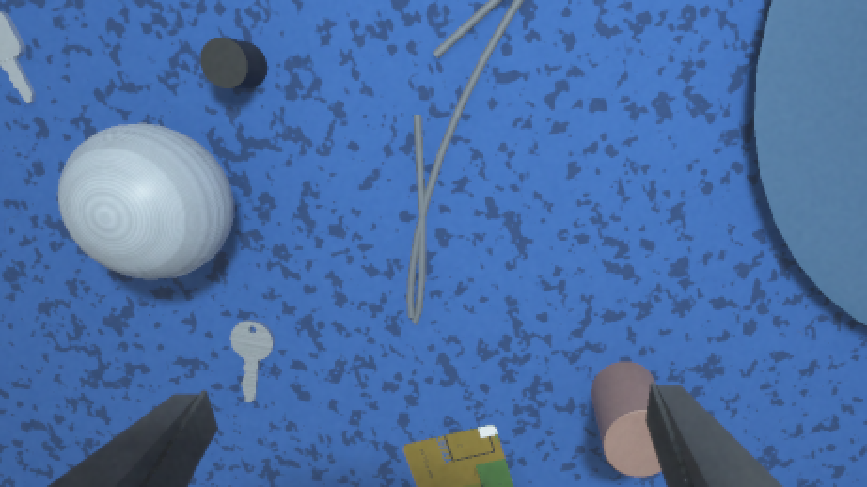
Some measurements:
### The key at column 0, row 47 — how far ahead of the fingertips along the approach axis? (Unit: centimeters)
Roughly 23.9 centimeters ahead of the tips.

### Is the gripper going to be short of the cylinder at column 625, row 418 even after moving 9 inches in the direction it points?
No.

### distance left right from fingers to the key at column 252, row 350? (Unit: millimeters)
118 millimeters left.

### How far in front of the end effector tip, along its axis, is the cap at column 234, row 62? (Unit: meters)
The cap at column 234, row 62 is 0.215 meters ahead.

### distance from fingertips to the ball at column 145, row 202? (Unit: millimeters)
212 millimeters from the fingertips.

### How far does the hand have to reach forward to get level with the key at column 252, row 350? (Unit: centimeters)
The key at column 252, row 350 is 20.9 centimeters ahead.

